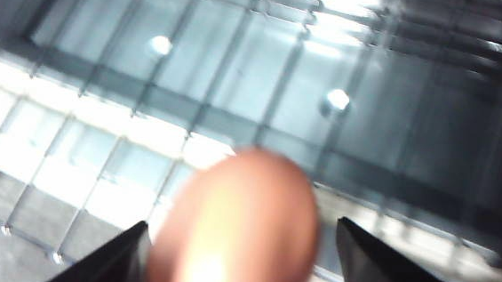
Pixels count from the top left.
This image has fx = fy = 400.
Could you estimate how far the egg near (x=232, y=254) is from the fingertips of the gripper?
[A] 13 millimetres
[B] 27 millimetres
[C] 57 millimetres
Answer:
[B] 27 millimetres
